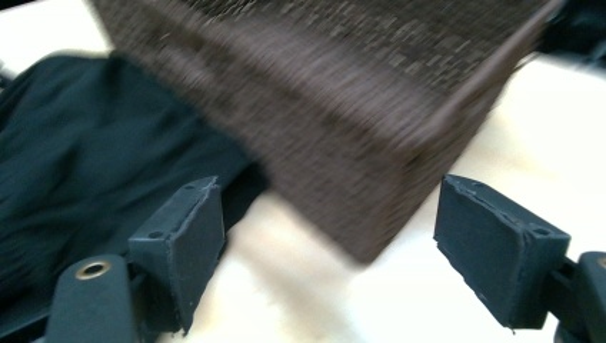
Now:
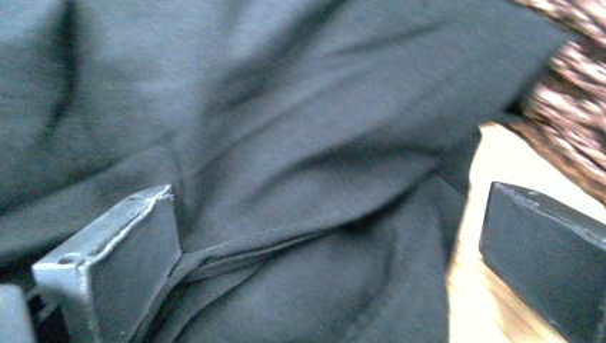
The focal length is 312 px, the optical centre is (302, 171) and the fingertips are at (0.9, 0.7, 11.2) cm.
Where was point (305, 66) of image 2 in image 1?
[176, 192]
